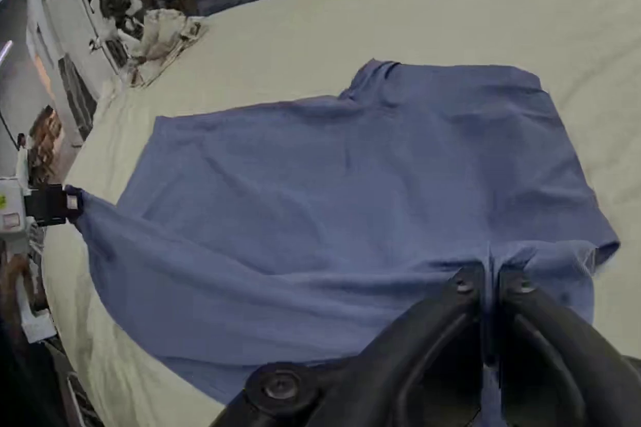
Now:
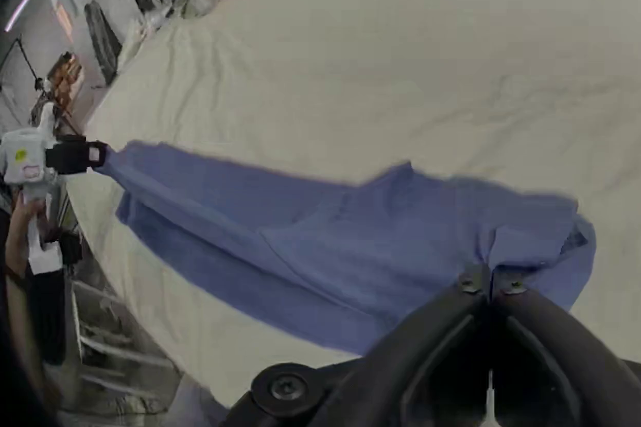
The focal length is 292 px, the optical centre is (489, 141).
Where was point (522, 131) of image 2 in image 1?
hidden
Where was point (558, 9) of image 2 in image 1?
[554, 54]
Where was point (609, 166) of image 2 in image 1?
out of view
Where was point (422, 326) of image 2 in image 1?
on the gripper
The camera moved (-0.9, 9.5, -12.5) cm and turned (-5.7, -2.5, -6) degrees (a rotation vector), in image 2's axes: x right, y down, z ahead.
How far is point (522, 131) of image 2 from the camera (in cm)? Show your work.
Same point in image 1: hidden, so can't triangulate
Depth ≈ 31.4 cm
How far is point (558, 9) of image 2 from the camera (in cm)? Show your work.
Same point in image 1: (554, 54)
Lens distortion: too large to triangulate
Depth ≈ 47.1 cm
